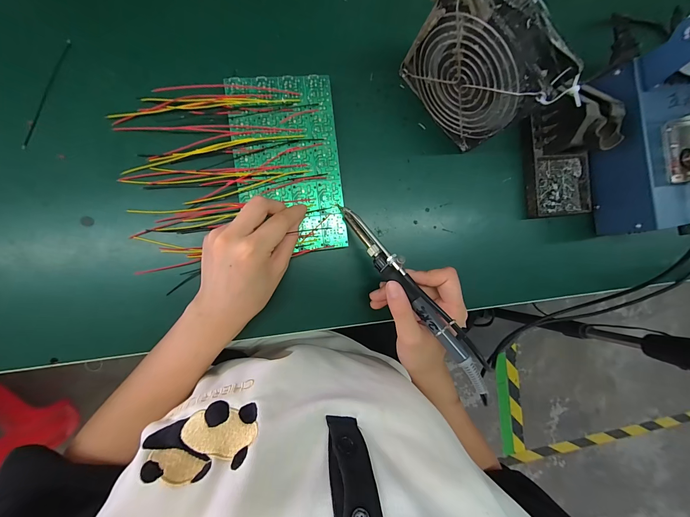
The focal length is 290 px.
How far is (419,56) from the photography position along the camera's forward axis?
0.942ft

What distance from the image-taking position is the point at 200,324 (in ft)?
0.843

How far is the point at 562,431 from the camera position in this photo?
1.236 m

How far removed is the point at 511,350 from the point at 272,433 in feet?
4.243

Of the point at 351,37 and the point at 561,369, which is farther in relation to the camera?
the point at 561,369

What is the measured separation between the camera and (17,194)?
10.45 inches

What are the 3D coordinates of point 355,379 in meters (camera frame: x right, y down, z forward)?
(0.009, 0.103, 0.250)

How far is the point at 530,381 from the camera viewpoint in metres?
1.219

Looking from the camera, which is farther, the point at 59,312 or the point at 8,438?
the point at 8,438

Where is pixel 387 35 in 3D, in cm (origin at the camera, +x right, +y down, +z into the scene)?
(4.6, -24.5, 32.2)

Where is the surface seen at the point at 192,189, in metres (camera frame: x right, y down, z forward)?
(-0.148, -0.068, 0.286)

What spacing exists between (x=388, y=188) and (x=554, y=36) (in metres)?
0.177

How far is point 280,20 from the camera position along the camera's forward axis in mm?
307

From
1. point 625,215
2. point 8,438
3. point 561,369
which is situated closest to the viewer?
point 625,215

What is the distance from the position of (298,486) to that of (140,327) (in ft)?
0.720

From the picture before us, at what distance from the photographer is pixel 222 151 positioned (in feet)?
0.936

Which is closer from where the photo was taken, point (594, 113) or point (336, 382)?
point (336, 382)

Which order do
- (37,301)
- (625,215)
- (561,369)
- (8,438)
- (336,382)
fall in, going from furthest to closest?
1. (561,369)
2. (8,438)
3. (625,215)
4. (37,301)
5. (336,382)

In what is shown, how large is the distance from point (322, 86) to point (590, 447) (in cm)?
179.6

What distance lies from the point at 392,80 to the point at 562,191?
0.799ft

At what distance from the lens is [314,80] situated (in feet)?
0.974

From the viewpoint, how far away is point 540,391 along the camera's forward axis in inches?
48.78

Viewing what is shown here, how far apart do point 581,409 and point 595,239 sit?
1.308 meters
